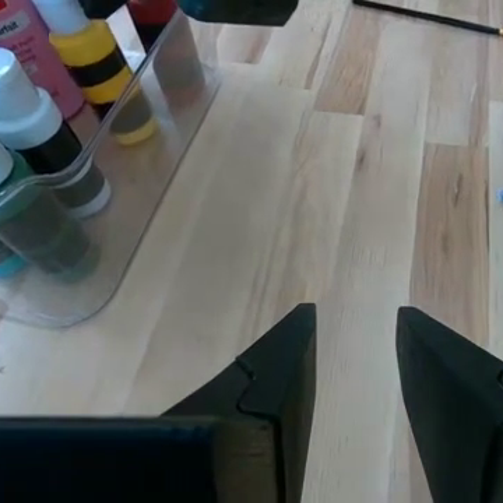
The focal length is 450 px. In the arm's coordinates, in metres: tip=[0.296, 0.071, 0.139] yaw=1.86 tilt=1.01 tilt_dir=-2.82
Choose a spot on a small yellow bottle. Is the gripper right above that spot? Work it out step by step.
Small yellow bottle: at (83, 39)
Going straight down, the gripper lands at: (356, 463)
Offset right in the image ≈ -0.146 m
Offset up in the image ≈ 0.199 m
Image right, in the arm's axes = (cos(yaw), sin(yaw)) = (cos(1.86), sin(1.86)) = (-0.285, 0.958)
Image up, in the arm's axes = (-sin(yaw), cos(yaw)) = (-0.958, -0.285)
Move = offset right · image right + offset up · image up = -0.146 · (-0.285, 0.958) + 0.199 · (-0.958, -0.285) = (-0.149, -0.197) m
Goal = tip + move = (0.296, 0.071) + (-0.149, -0.197) = (0.147, -0.126) m
Length of the move = √((-0.149)² + (-0.197)²) = 0.247 m
Lined up (within 0.02 m)? 0.247 ≥ 0.02, so no
